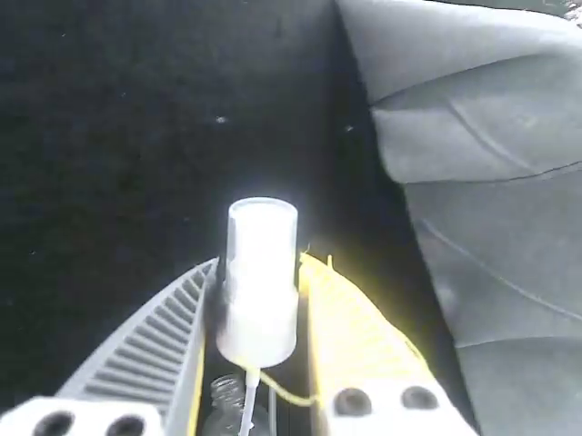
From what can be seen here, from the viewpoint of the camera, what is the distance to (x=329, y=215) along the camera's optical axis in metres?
0.385

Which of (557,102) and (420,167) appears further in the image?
(420,167)

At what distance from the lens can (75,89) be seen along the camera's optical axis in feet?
0.817

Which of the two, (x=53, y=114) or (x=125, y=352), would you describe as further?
(x=53, y=114)

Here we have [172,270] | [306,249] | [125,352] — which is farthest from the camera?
[306,249]

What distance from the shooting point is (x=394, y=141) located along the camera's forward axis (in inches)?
17.06

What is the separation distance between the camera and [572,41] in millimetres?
282

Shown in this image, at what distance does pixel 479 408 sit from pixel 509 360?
90 millimetres

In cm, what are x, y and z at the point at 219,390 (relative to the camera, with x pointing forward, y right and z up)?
(24.7, -3.8, -10.6)

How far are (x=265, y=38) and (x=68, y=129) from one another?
20.5cm

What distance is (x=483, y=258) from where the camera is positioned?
16.71 inches

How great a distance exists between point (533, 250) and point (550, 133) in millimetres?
119

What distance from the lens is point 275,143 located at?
35.6cm

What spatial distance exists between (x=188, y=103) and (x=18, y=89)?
108mm

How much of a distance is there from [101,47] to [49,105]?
0.056 m

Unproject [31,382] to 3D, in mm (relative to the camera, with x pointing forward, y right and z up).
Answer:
(204, -124, -84)

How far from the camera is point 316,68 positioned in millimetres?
420

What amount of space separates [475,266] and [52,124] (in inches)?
15.90

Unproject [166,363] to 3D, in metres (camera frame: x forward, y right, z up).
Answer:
(0.087, -0.024, -0.032)

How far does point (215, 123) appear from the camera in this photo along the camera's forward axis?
0.316 meters

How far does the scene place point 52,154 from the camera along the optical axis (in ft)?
0.762

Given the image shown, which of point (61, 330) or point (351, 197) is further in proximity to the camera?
point (351, 197)

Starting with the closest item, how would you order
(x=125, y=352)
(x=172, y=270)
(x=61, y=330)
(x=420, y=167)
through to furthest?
(x=125, y=352), (x=61, y=330), (x=172, y=270), (x=420, y=167)
